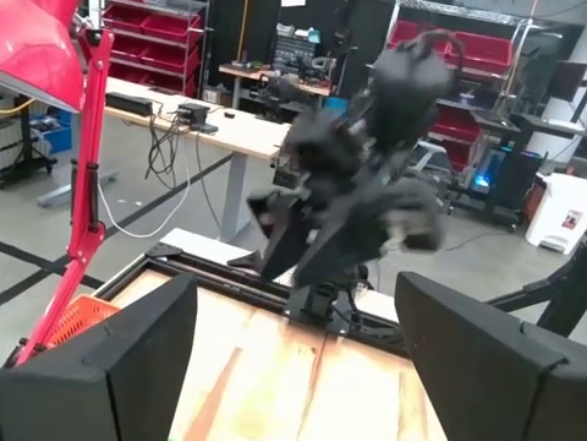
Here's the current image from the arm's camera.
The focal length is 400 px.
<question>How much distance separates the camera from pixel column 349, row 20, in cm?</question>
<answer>460.5 centimetres.</answer>
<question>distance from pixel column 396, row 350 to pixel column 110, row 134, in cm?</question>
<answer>406.2 centimetres.</answer>
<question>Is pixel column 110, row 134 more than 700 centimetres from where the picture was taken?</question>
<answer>No.</answer>
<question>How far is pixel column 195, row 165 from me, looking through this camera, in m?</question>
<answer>3.618 metres.</answer>
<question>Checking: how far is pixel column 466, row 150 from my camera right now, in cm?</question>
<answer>403.3 centimetres.</answer>
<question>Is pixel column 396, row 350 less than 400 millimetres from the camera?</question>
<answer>No.</answer>
